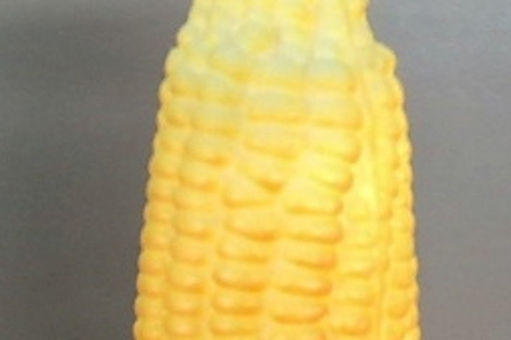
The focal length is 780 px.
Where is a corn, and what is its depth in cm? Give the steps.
Pixel: (276, 300)
Endpoints: (141, 255), (413, 255)
Span in the image = 413 − 141 = 272 px
True span ≈ 4.0 cm
Depth = focal length × true span / span in the image = 780 × 4.0 / 272 = 11.5 cm
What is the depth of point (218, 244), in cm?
10.6
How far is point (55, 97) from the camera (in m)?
0.332
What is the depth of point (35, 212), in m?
0.345
